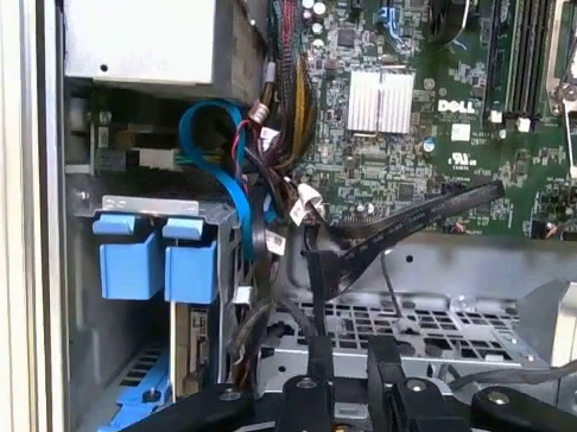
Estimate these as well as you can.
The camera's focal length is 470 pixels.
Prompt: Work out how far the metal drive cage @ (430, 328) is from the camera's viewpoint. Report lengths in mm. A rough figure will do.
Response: 323

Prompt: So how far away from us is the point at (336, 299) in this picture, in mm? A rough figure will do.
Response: 357

